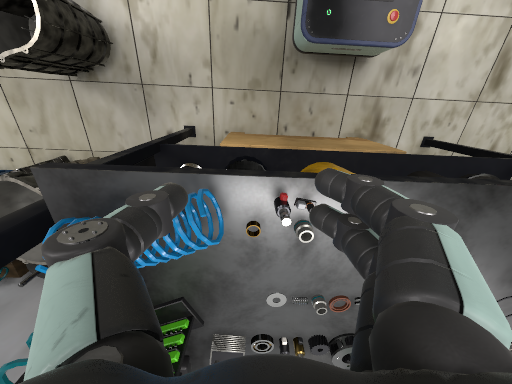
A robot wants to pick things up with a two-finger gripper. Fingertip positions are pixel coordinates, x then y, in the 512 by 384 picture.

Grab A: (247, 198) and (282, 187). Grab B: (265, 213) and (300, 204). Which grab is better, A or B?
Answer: B

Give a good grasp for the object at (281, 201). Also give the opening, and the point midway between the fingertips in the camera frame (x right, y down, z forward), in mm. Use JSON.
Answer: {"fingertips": [[272, 212], [293, 206]], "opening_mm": 41, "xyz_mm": [51, 34, 367]}

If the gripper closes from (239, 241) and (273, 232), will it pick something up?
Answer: No

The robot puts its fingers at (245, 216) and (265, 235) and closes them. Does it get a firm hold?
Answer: Yes

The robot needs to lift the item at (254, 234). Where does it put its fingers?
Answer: [[241, 227], [265, 227]]

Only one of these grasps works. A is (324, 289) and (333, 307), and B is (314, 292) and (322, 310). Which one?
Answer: B

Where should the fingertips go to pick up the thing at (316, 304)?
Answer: [[308, 303], [328, 298]]

